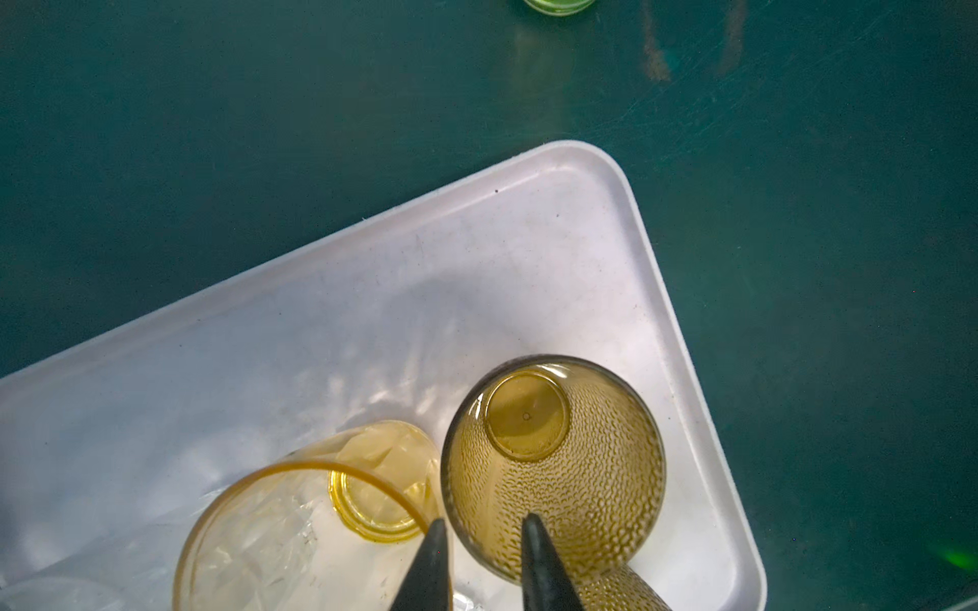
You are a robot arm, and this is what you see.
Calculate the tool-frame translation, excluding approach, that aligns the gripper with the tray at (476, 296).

Left by 0.001 m, up by 0.022 m

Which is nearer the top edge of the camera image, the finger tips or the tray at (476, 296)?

The tray at (476, 296)

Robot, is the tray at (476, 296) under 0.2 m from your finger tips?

Yes

